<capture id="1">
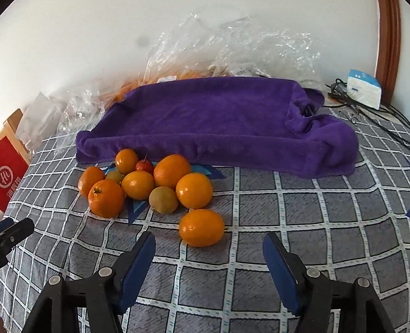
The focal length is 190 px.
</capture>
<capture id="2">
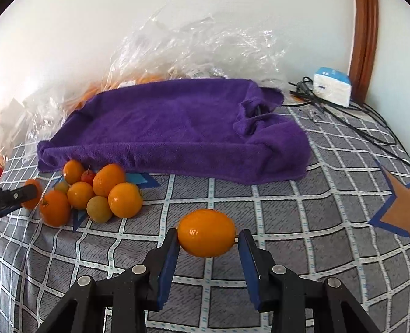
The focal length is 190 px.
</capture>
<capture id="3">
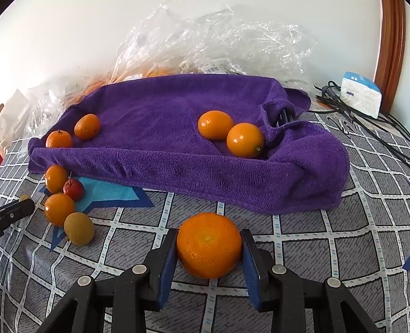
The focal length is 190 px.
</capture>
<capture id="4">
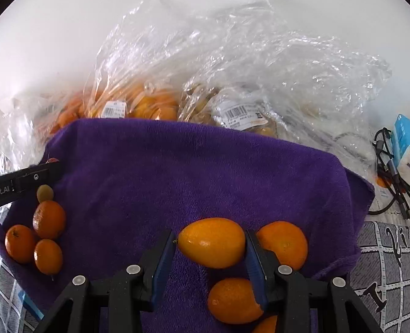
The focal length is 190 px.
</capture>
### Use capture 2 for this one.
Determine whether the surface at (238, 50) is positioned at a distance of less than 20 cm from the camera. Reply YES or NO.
NO.

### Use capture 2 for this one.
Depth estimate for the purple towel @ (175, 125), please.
Depth: 26.7 cm.

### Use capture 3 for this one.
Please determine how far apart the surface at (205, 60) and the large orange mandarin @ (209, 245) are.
It comes to 33.6 cm.

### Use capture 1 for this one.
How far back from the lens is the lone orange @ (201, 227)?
Looks like 13.7 cm.

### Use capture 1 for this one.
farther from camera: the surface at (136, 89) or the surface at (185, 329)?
It would be the surface at (136, 89).

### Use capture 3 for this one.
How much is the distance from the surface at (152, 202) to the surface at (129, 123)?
Somewhere around 14.6 cm.

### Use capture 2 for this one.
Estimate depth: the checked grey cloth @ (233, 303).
Looks like 10.4 cm.

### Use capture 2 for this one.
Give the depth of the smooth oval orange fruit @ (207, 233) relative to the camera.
It's about 10.0 cm away.

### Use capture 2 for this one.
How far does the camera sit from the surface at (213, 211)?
The camera is 11.3 cm from the surface at (213, 211).

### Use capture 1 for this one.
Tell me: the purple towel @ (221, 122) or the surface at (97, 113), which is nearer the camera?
The purple towel @ (221, 122) is nearer.

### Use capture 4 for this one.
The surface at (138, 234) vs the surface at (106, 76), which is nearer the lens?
The surface at (138, 234) is closer.

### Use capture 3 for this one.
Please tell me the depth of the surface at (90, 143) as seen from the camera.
Around 22.2 cm.

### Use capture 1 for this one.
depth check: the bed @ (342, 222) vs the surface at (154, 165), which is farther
The surface at (154, 165) is farther.

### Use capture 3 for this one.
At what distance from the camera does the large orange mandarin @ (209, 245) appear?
Close to 9.2 cm.

